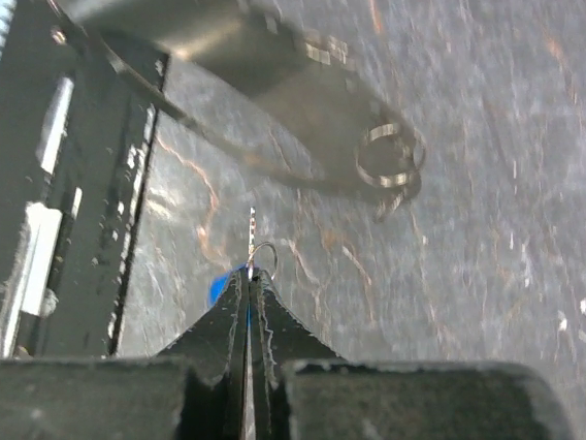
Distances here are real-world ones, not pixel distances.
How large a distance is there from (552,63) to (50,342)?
469mm

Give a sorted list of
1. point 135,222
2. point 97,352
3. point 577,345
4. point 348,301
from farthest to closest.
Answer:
point 577,345
point 348,301
point 135,222
point 97,352

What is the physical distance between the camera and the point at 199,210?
1.030 ft

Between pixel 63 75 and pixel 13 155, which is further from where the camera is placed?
pixel 63 75

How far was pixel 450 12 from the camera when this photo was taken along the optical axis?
40.8cm

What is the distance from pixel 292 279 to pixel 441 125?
7.11 inches

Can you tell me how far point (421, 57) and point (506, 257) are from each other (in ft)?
0.588

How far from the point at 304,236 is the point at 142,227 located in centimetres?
11.6

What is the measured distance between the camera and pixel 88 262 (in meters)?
0.287

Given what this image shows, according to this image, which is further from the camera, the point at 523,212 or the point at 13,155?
the point at 523,212

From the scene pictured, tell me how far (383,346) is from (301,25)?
260mm

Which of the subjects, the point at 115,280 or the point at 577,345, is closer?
the point at 115,280

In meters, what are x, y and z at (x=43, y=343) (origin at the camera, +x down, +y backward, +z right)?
(0.079, -0.269, -0.159)

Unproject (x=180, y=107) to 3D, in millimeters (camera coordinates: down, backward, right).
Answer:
(-83, -328, -85)

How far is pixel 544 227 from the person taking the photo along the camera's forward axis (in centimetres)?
37.9

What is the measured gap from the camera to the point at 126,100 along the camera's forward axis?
318 mm

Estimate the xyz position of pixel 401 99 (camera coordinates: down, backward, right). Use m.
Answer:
(-0.098, -0.375, 0.088)

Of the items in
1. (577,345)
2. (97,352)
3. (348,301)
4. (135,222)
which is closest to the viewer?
(97,352)

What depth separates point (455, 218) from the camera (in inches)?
14.22

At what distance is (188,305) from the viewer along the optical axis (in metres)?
0.297

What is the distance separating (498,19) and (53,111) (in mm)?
386

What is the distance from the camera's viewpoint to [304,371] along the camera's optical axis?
34mm

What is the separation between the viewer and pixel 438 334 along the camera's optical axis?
0.336 meters
